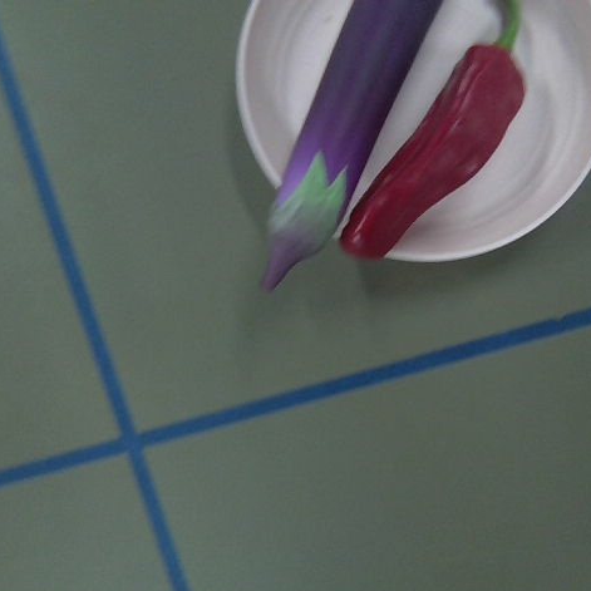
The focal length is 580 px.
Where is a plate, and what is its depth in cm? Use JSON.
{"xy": [546, 156], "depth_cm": 32.7}
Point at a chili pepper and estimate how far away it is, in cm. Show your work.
Position in the image: (462, 128)
Opposite edges: (369, 256), (511, 57)
Size in the image = sqrt((511 - 369)^2 + (256 - 57)^2) = 244 px
Physical size: about 12.8 cm
Depth = focal length * physical size / size in the image = 580 * 12.8 / 244 = 30.4 cm
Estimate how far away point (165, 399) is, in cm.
35.4
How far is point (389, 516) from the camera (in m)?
0.35
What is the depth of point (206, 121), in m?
0.34
